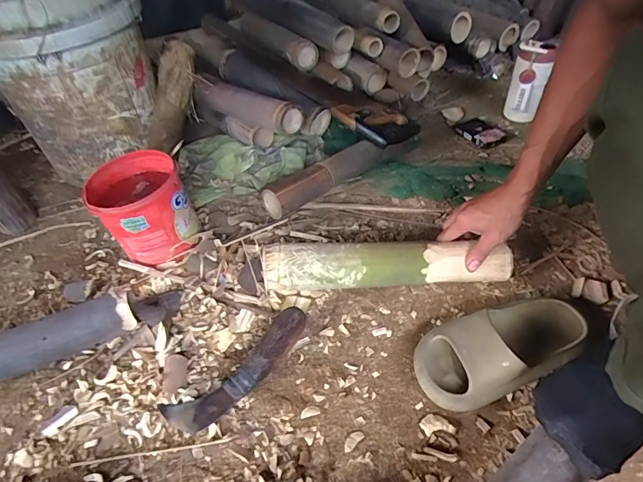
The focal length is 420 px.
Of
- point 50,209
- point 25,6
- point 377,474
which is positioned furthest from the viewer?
point 50,209

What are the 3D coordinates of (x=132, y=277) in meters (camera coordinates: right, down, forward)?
(-0.311, 0.061, 0.686)

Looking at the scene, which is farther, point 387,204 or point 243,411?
point 387,204

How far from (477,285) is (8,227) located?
2.744 feet

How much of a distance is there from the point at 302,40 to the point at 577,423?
89.1 centimetres

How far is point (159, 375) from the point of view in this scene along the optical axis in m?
0.551

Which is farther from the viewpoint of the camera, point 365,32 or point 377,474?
point 365,32

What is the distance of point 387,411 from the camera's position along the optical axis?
1.701ft

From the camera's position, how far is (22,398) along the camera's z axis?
0.561 meters

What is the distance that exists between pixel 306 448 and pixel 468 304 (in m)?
0.308

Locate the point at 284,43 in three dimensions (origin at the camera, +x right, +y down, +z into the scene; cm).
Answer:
(-8.5, -44.9, 95.0)

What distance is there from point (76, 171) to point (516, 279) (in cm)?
83.7

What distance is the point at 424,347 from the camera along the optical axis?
0.541 meters

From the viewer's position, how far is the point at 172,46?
2.851ft

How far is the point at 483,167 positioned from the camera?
32.25 inches

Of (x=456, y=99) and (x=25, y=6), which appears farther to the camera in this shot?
(x=456, y=99)

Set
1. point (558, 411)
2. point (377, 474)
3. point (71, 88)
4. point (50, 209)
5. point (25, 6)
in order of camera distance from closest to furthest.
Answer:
point (558, 411)
point (377, 474)
point (25, 6)
point (71, 88)
point (50, 209)

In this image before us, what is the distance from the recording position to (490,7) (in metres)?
1.255

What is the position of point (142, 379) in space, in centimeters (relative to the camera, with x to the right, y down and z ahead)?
(-24.0, 18.5, 56.0)

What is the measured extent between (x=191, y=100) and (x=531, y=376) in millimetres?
803

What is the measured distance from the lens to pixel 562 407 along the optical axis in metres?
0.414

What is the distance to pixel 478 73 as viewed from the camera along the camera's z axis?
1152 millimetres

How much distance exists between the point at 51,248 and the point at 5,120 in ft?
1.553
